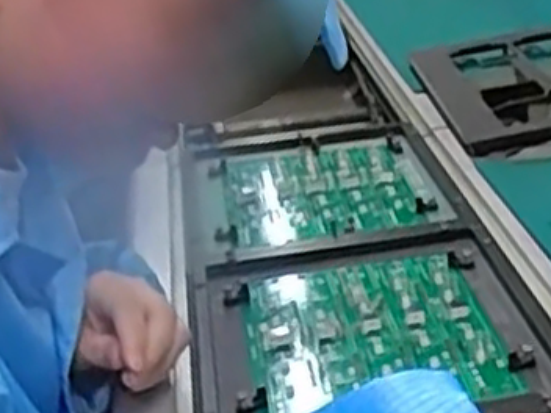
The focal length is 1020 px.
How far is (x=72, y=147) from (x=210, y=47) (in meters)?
0.10

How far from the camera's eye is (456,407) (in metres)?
0.38

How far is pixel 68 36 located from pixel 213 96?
0.341 feet

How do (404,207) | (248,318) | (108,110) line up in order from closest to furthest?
(108,110) < (248,318) < (404,207)

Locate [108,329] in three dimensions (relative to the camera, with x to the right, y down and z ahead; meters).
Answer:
(-0.098, 0.073, 0.624)

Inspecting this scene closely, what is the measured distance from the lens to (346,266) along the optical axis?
0.78 metres

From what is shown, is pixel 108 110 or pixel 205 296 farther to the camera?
pixel 205 296

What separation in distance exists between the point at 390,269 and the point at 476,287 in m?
0.07

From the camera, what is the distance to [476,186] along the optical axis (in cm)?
86.0

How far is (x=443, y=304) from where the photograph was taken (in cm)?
70.2

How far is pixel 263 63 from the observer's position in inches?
23.20

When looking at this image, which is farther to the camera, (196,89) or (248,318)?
(248,318)

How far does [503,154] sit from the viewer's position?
947 millimetres

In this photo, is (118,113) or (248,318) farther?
(248,318)

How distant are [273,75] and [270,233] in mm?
268

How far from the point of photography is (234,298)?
2.461 feet

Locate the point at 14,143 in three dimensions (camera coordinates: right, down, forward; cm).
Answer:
(-14.1, -3.5, 58.1)

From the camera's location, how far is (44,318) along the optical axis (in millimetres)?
600

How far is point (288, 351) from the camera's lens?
0.68 m

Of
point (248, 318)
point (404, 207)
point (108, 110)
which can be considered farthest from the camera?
point (404, 207)

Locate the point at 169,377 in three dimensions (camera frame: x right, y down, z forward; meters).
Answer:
(-0.062, 0.103, 0.627)

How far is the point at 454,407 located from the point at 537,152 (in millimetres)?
597

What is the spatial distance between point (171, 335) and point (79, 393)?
0.318 ft
